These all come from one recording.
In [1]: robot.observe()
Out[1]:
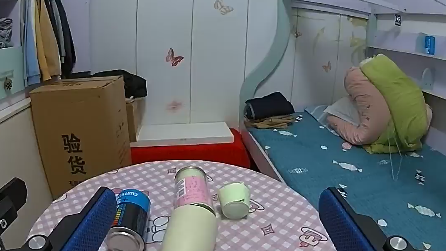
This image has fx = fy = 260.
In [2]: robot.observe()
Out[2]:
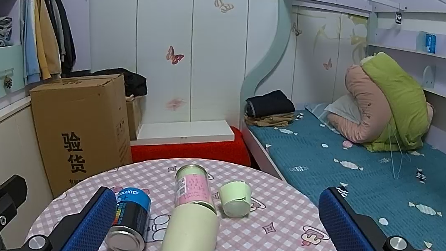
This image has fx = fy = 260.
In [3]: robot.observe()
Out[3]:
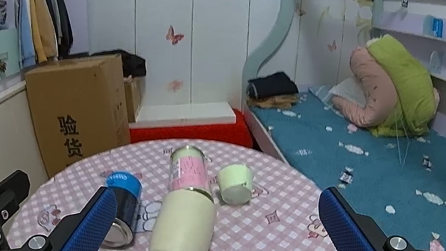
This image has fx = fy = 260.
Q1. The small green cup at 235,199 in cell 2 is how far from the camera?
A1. About 43.7 cm.

